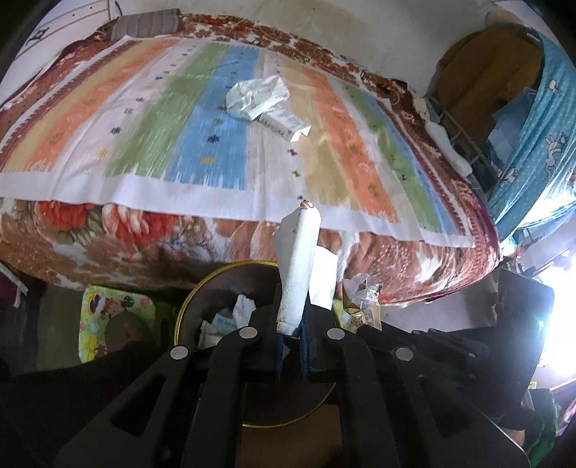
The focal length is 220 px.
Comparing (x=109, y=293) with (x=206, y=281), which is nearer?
(x=206, y=281)

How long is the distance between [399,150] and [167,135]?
664 mm

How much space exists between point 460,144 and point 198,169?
1.311 metres

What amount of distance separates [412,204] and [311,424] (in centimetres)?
52.1

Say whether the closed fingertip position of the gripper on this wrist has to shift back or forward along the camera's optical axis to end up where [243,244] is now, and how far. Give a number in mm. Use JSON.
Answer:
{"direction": "forward", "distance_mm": 162}

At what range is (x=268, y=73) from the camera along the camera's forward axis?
1.837 ft

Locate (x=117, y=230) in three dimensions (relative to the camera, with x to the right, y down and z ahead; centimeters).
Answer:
(-22.9, -0.9, 22.6)

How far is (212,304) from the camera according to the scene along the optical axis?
0.298m

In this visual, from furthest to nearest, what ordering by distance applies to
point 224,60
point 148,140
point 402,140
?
point 402,140
point 224,60
point 148,140

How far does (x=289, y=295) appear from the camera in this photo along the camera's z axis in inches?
3.57

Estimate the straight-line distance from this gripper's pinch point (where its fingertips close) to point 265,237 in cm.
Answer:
17.6

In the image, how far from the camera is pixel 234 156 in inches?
12.71

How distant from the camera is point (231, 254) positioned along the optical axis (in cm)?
29.3

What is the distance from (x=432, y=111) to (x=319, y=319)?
1522mm

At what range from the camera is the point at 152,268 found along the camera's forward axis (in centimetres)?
30.0

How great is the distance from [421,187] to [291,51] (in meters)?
0.861

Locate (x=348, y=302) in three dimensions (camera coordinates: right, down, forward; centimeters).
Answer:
(4.4, 5.0, 16.4)

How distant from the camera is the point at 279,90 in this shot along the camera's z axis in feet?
1.270

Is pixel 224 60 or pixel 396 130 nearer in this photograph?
pixel 224 60

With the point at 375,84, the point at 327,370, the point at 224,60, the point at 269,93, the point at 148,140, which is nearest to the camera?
the point at 327,370

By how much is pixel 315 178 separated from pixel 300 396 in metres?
0.357

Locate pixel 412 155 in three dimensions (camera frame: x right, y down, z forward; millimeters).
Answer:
(430, -295, 667)

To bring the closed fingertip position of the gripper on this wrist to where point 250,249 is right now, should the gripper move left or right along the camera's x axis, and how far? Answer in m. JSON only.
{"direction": "left", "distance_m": 0.056}

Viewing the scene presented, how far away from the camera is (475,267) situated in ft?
1.798

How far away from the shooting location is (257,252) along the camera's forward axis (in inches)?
11.97

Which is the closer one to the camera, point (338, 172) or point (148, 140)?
point (148, 140)

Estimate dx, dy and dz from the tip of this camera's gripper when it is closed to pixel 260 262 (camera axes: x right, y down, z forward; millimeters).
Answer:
(-44, 0, 185)
